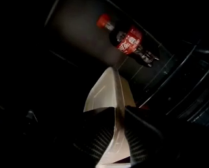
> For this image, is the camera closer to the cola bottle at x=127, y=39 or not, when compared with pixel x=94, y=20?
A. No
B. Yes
B
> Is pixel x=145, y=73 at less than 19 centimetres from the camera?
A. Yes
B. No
B
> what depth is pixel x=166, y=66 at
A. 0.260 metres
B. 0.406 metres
B
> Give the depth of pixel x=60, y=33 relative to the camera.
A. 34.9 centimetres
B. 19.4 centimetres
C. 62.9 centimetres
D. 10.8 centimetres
A
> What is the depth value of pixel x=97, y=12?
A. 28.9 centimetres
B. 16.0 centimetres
A
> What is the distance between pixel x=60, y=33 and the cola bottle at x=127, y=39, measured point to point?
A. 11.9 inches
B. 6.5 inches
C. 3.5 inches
A
